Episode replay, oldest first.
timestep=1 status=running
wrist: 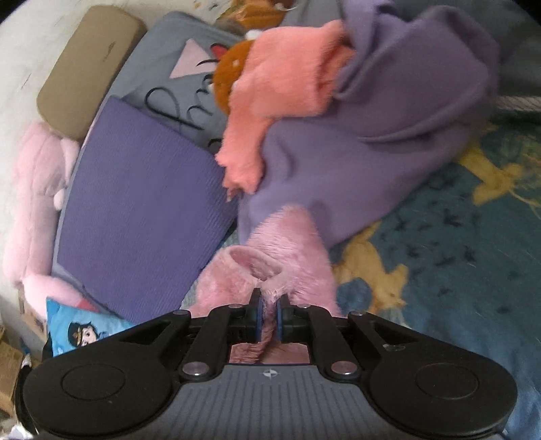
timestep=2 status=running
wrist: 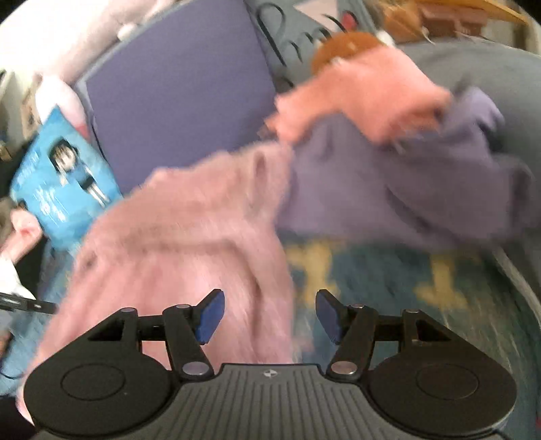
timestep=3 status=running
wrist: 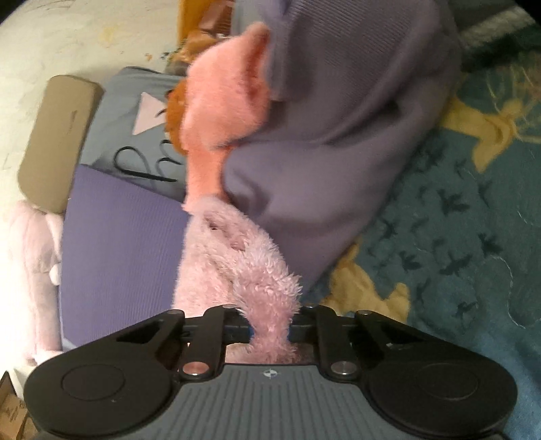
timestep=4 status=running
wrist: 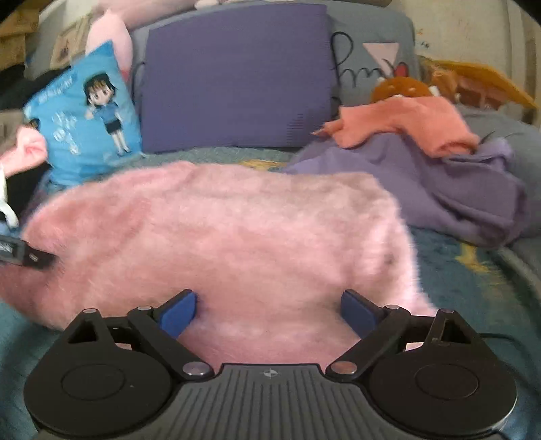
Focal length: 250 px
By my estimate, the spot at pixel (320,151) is 43.3 cm from the camera.
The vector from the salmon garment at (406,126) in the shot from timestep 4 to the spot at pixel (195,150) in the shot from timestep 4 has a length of 46.7 cm.
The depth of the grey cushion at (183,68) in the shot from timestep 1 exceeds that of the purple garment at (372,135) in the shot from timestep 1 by 24.7 cm.
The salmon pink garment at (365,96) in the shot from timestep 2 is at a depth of 21.6 cm.
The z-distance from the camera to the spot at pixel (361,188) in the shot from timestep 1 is 21.3 cm.
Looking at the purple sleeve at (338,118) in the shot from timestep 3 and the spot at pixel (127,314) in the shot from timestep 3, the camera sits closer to the purple sleeve at (338,118) in the shot from timestep 3.
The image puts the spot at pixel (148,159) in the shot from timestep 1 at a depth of 46.2 cm.
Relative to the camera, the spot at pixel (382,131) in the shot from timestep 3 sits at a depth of 12.7 cm.
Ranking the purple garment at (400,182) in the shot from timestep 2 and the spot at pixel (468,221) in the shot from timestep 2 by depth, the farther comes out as the purple garment at (400,182) in the shot from timestep 2.
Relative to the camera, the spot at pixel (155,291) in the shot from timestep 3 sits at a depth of 46.5 cm.
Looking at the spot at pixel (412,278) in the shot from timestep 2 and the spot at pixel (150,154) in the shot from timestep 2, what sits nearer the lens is the spot at pixel (412,278) in the shot from timestep 2.
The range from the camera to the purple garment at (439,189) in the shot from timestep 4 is 27.0 cm.
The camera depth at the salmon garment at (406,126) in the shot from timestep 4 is 31.8 cm.
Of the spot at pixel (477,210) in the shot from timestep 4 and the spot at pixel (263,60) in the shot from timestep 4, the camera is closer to the spot at pixel (477,210) in the shot from timestep 4.
